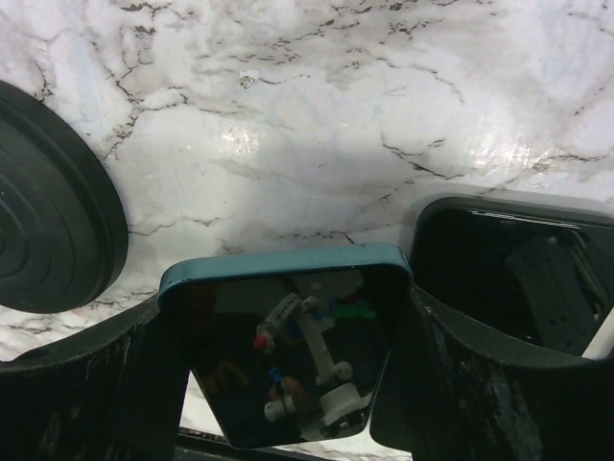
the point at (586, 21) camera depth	101 mm
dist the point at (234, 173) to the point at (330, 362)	79 mm
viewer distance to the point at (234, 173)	143 mm
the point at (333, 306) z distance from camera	119 mm
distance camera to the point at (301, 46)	117 mm
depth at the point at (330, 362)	139 mm
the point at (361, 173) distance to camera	134 mm
